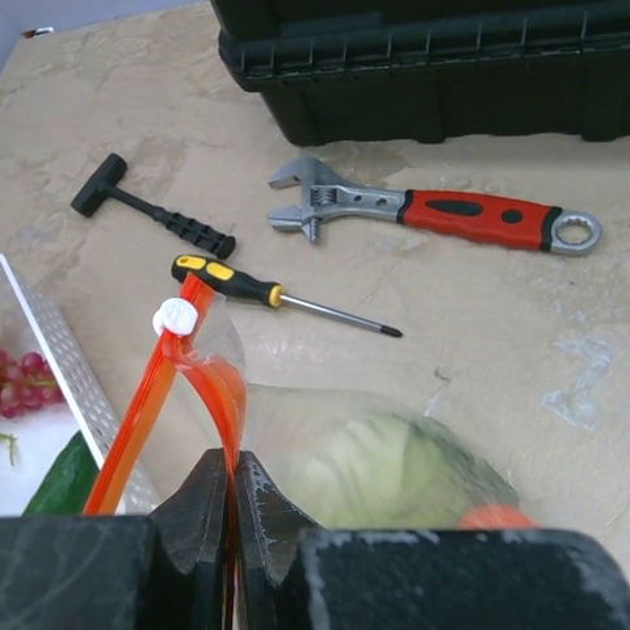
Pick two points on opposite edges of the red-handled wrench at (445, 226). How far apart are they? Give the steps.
Physical size ≈ 21.0 cm
Edge pixels: (302, 198), (584, 254)
Size in the image = √((584 − 302)² + (254 − 198)²) = 288 px
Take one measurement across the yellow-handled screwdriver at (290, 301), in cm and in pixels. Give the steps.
Physical size ≈ 19.1 cm
Edge pixels: (173, 262), (396, 337)
Size in the image = √((396 − 173)² + (337 − 262)²) = 235 px
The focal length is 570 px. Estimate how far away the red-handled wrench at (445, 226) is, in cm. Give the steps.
Distance = focal length × physical size ÷ size in the image = 570 × 21.0 ÷ 288 = 41.6 cm
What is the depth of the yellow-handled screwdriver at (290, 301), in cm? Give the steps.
Distance = focal length × physical size ÷ size in the image = 570 × 19.1 ÷ 235 = 46.3 cm
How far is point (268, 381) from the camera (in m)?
0.433
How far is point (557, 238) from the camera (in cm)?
37.9
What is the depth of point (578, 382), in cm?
34.6
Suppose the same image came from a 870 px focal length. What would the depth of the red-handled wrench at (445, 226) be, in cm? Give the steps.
Distance = focal length × physical size ÷ size in the image = 870 × 21.0 ÷ 288 = 63.4 cm
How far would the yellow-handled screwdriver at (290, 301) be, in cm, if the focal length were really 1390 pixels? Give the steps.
Distance = focal length × physical size ÷ size in the image = 1390 × 19.1 ÷ 235 = 113.0 cm
